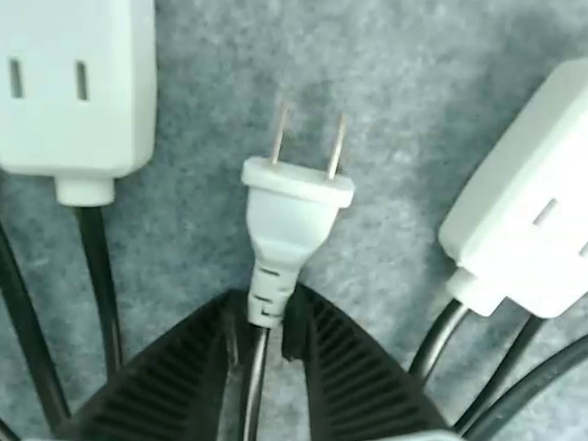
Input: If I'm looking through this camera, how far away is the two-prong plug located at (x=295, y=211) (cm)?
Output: Approximately 10.2 cm
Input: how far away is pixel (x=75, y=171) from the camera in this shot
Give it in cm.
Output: Approximately 10.1 cm
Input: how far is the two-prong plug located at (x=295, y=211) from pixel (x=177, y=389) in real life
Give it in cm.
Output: Approximately 4.3 cm
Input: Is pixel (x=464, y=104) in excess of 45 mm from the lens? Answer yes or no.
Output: Yes
